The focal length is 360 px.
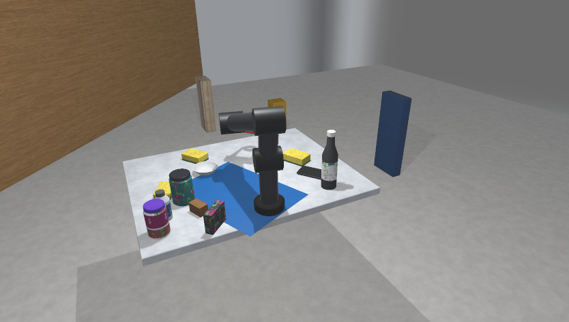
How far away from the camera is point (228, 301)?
188.2 centimetres

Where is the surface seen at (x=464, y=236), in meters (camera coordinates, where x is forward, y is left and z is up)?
(2.333, -1.172, -0.491)

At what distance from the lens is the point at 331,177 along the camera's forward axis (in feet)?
4.445

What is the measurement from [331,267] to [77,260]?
5.029 ft

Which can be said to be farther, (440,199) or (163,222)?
(440,199)

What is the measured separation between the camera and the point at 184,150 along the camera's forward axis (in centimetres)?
171.3

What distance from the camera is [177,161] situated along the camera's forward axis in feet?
5.282

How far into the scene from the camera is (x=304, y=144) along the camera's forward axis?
1763 millimetres

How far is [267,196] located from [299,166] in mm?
376

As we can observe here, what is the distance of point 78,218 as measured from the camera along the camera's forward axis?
2549 millimetres

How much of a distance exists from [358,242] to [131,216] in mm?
1599

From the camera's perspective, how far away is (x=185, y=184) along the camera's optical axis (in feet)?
4.100

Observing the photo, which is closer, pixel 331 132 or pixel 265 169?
pixel 265 169

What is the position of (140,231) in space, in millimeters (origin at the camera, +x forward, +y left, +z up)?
(1162, 466, -229)

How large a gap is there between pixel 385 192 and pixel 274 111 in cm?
199.3

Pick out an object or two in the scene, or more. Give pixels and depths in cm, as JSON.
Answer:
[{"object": "box", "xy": [214, 217], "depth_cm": 113.2}, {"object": "bottle", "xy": [329, 163], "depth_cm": 132.7}, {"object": "block", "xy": [198, 207], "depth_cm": 121.5}, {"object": "bowl", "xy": [205, 168], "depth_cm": 153.6}]

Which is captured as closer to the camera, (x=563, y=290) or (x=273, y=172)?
(x=273, y=172)

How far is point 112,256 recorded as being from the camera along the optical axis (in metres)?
2.198
